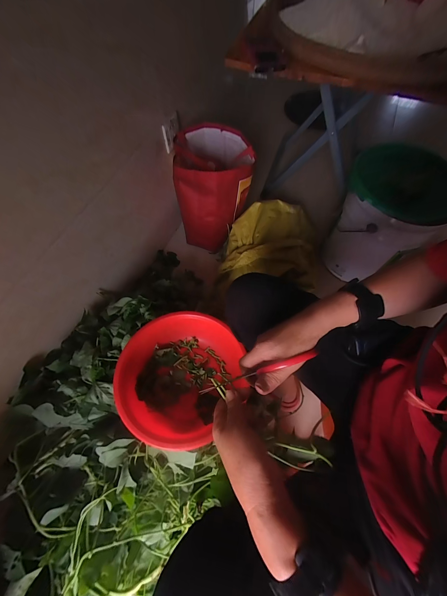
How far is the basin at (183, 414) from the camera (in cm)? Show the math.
Edges: (177, 312), (177, 451)
Physical size: about 33.0 cm
Size in the image = 451 - 312 = 139 px
Focal length: about 240 px
Distance from the camera = focal length * physical size / size in the image = 240 * 33.0 / 139 = 57.0 cm
